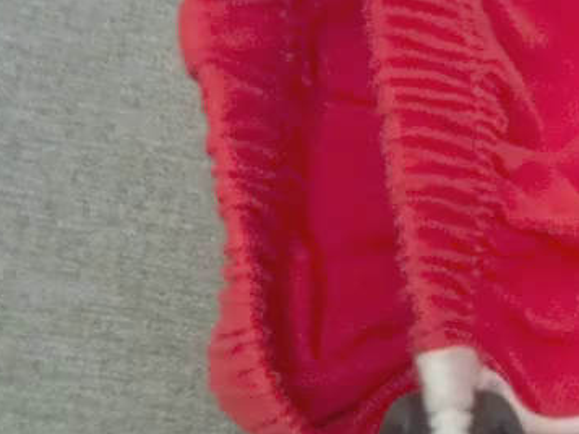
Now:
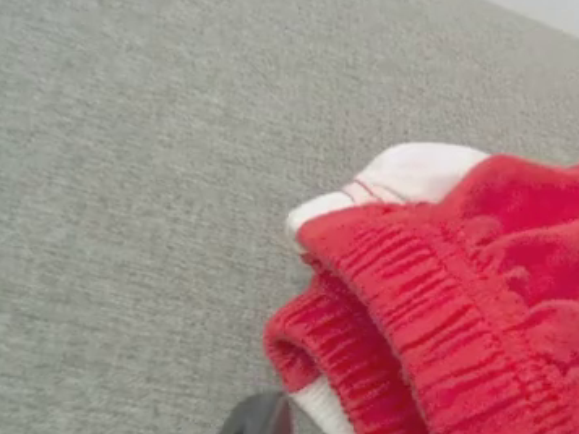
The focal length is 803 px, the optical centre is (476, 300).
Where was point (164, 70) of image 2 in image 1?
out of view
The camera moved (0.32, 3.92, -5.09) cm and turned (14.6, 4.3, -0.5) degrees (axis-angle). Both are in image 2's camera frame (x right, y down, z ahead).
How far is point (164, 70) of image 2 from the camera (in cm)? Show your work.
Same point in image 1: out of view, so can't triangulate
Depth by eye ≈ 22.0 cm
